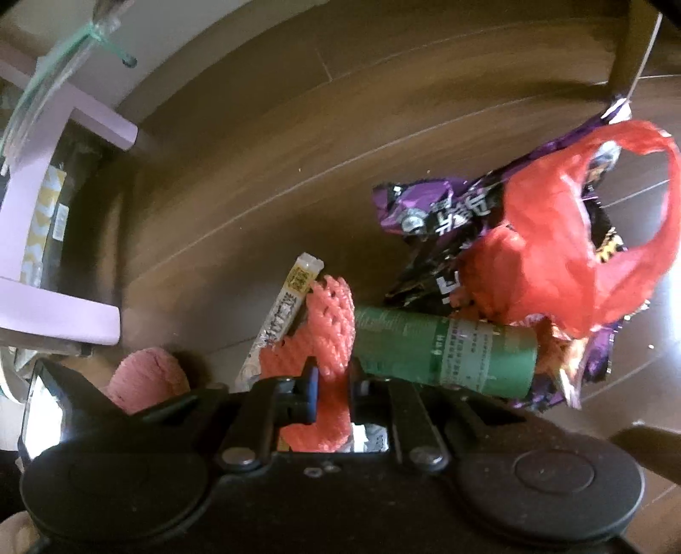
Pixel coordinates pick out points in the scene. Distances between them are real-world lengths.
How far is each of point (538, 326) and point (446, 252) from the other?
8.4 centimetres

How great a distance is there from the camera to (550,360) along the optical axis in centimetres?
16.2

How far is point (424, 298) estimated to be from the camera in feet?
0.771

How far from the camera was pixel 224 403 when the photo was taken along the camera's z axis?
0.082 meters

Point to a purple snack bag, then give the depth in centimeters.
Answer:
(425, 205), 16.2 centimeters

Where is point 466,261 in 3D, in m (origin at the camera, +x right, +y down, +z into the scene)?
(0.089, -0.019, 0.202)

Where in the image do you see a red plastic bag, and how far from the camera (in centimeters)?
(574, 238), 11.9 centimeters

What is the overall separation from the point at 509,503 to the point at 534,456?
1.6 centimetres

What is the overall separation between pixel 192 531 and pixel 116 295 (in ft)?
1.775

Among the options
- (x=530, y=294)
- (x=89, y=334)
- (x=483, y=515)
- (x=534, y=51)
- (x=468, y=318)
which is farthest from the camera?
(x=89, y=334)

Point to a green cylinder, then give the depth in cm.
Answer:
(447, 345), 19.5 cm

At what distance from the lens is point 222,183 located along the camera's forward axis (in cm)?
39.1

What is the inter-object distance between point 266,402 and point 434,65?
41.1 centimetres

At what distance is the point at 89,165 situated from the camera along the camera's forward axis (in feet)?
1.857

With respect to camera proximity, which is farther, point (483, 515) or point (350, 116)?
point (350, 116)

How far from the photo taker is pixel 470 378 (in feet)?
0.595

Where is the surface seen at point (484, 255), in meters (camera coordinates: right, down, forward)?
(0.091, -0.020, 0.179)

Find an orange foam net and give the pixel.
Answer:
[327,323]

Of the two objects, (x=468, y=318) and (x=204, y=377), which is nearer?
(x=468, y=318)

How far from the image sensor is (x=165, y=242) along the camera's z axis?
1.357 feet

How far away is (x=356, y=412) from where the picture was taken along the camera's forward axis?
9.5cm
